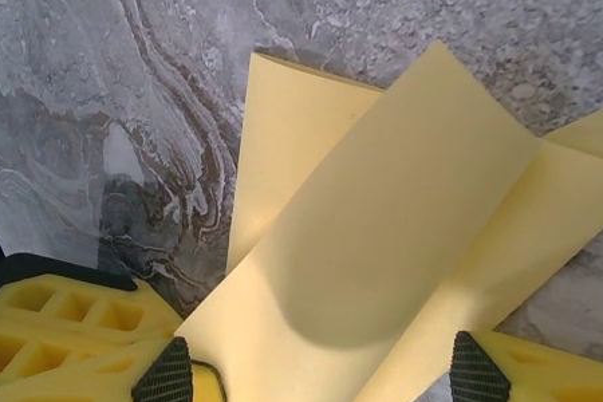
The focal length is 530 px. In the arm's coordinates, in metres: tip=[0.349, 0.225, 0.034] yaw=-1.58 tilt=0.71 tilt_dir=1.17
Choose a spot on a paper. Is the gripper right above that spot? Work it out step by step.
Paper: at (401, 215)
Going straight down, the gripper lands at: (354, 335)
Offset right in the picture: about 0.008 m
Offset up in the picture: about 0.024 m
Picture right, in the arm's axes = (cos(yaw), sin(yaw)) = (cos(-1.58), sin(-1.58)) = (-0.009, -1.000)
Picture up, in the arm's axes = (-sin(yaw), cos(yaw)) = (1.000, -0.009)
Move = offset right * picture right + offset up * picture up = 0.008 * (-0.009, -1.000) + 0.024 * (1.000, -0.009) = (0.024, -0.008) m
Goal = tip + move = (0.349, 0.225) + (0.024, -0.008) = (0.373, 0.217) m
Length of the move = sqrt(0.024^2 + (-0.008)^2) = 0.025 m
Lined up (within 0.02 m)? 0.025 >= 0.02, so no
